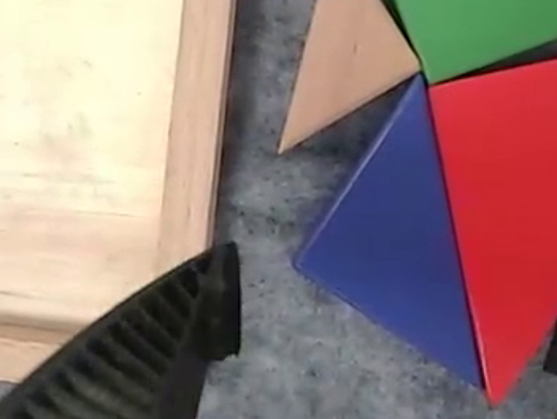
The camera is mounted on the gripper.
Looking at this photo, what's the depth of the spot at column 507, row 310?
5.9 in.
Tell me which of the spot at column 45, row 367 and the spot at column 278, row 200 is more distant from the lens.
The spot at column 278, row 200.
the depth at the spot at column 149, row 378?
3.8 in.
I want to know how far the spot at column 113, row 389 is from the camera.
3.7 in.
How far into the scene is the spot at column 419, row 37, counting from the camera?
5.8 in.
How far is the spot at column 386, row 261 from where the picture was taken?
5.9 in.
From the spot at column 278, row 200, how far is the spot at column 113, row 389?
2.9 in.
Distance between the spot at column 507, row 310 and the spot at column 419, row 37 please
2.3 in.
